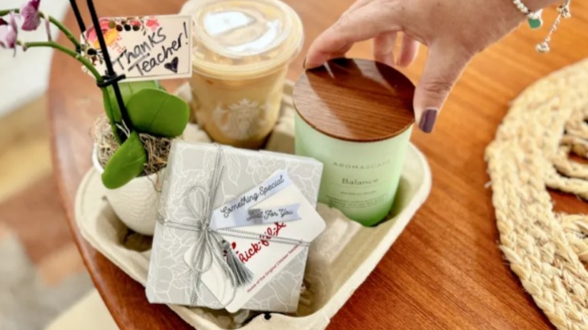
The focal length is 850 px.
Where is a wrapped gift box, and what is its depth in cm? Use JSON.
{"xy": [228, 188], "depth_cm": 63.1}
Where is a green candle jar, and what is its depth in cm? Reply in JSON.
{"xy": [355, 133], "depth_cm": 62.9}
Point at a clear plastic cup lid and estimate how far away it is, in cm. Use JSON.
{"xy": [243, 32], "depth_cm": 70.8}
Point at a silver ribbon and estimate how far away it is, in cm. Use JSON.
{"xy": [211, 235], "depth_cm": 63.0}
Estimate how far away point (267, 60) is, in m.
0.687
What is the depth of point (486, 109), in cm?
80.4
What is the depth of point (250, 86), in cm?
70.1
